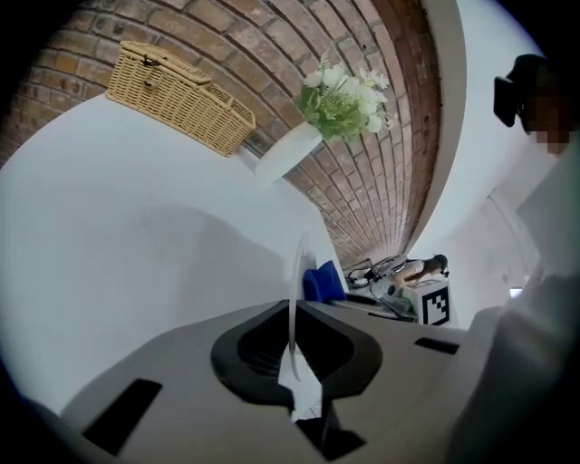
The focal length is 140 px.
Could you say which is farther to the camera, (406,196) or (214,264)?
(406,196)

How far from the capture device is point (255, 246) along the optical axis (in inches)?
8.87

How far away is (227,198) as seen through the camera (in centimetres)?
22.3

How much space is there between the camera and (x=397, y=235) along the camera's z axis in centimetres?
138.3

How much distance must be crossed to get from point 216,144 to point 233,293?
10.95 inches

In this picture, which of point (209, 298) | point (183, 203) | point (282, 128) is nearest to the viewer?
point (209, 298)

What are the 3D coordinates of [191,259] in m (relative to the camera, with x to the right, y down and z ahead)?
(-0.111, 0.029, 0.136)

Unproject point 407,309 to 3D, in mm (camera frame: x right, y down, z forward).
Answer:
(157, 100, 134)

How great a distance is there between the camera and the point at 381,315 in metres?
0.140

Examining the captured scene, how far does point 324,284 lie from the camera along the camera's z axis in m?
0.180

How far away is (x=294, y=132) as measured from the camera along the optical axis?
26.0cm

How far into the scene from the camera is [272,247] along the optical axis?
10.18 inches

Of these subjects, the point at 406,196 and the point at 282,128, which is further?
the point at 406,196

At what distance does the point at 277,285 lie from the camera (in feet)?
0.733

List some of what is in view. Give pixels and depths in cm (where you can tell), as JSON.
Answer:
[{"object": "plate", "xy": [294, 300]}, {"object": "wicker basket", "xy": [177, 95]}, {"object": "cloth", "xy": [323, 282], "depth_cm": 18.1}]

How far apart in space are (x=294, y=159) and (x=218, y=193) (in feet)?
0.632

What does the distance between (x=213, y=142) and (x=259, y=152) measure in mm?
187

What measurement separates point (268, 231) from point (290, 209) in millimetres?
154
